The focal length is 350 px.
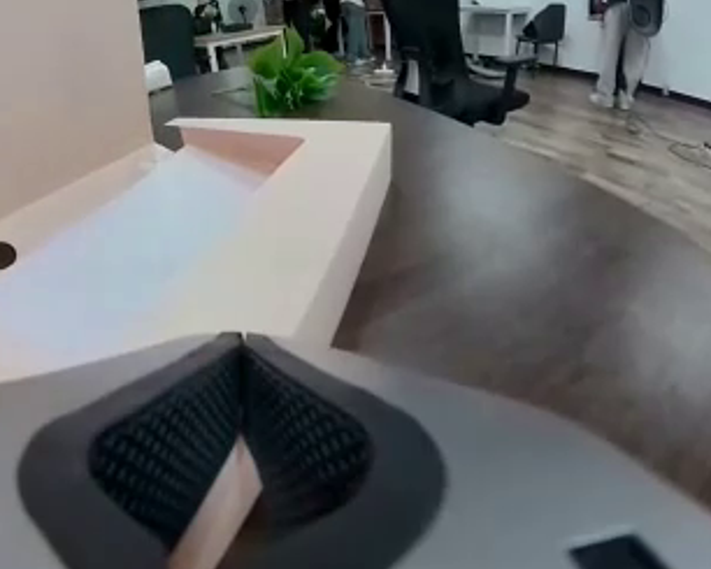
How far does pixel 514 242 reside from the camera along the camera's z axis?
0.268m

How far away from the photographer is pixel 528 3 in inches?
125.82

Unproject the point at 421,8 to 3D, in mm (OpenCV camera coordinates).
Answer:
(328, -1013, 1111)

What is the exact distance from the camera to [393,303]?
0.745 feet

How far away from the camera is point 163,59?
3.183ft

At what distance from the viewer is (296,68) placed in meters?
0.462

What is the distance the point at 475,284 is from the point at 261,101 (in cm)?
41.8

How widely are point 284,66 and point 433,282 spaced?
1.363ft

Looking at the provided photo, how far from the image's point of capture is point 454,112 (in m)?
1.384

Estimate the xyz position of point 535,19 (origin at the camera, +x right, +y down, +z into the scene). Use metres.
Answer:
(2.007, -2.400, 2.872)

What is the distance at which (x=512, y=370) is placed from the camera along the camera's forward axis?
19.5 centimetres

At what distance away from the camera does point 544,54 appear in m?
3.479

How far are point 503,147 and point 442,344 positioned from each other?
27.3cm

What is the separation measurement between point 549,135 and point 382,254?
2565mm

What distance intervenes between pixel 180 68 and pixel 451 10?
1.074 metres

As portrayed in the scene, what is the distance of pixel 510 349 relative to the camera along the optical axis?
204 mm

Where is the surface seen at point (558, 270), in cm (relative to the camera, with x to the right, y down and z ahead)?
(14.0, -0.3, 24.7)
